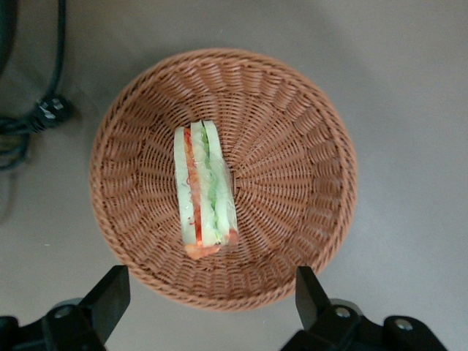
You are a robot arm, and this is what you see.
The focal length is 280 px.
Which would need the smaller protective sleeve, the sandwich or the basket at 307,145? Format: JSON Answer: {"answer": "the sandwich"}
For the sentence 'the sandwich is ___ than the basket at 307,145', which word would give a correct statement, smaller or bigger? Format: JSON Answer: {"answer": "smaller"}
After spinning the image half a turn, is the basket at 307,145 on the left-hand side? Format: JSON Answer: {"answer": "yes"}
